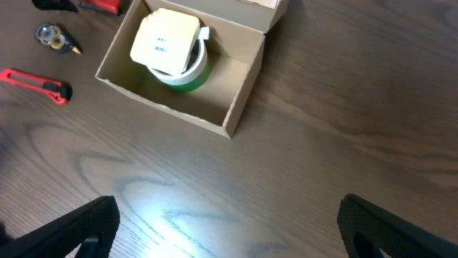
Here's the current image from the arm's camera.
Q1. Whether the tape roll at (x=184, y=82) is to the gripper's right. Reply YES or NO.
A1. NO

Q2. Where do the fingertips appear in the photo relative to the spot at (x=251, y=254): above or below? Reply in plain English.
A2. In the photo, the fingertips are above the spot at (x=251, y=254).

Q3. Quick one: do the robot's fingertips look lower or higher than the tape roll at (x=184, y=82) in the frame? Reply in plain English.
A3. In the frame, the robot's fingertips appear lower than the tape roll at (x=184, y=82).

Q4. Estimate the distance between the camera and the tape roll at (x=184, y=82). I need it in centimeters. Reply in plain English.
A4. 33.9 cm, roughly.

